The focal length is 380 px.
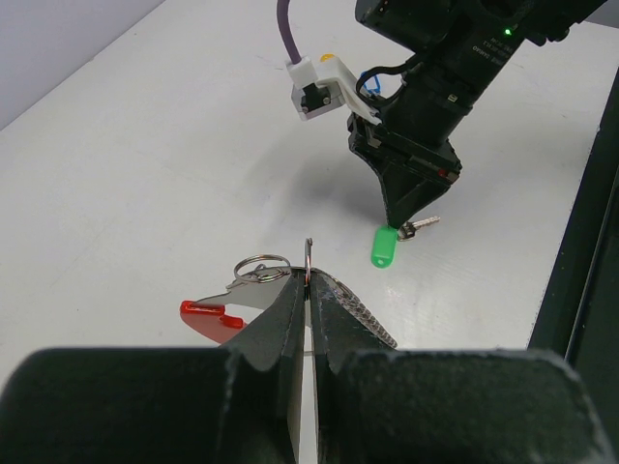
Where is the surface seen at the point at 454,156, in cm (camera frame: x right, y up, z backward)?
(12.0, 6.9, -32.0)

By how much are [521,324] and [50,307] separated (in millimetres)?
467

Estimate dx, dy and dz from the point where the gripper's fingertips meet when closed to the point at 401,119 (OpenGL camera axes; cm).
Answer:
(7.3, 11.1, -14.9)

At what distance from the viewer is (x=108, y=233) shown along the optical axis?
42.6 centimetres

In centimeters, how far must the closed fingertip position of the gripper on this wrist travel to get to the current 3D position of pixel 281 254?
25.3

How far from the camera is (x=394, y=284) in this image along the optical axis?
1.236 ft

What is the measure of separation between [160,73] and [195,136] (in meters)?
0.148

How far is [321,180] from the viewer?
0.444 metres

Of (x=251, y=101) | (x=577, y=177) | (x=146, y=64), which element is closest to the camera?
(x=577, y=177)

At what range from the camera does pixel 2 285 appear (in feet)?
1.318

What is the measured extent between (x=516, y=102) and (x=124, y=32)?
0.607 meters

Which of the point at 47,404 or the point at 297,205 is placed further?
the point at 297,205

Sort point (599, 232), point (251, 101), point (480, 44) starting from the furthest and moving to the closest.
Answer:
point (251, 101) > point (599, 232) > point (480, 44)

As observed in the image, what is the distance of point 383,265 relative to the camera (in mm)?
385

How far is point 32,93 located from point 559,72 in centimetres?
73.2

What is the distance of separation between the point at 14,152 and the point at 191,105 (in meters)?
0.239

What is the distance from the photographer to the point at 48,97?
547mm

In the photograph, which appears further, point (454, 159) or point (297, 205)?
point (297, 205)

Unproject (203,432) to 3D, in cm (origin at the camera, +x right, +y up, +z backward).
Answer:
(-0.9, -1.6, -3.1)

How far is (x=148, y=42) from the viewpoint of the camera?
0.595 metres

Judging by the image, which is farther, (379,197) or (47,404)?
(379,197)

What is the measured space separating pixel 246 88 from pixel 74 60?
0.276 metres

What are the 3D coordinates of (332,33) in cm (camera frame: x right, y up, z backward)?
(3.1, 31.2, -57.5)

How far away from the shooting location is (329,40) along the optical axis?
566 millimetres

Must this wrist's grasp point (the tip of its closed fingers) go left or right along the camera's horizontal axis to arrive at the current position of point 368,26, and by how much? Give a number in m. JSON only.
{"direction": "right", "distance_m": 0.039}

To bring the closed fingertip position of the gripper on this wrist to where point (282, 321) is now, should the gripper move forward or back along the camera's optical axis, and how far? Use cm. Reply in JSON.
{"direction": "back", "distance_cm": 5.3}

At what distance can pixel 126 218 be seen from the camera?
434 millimetres
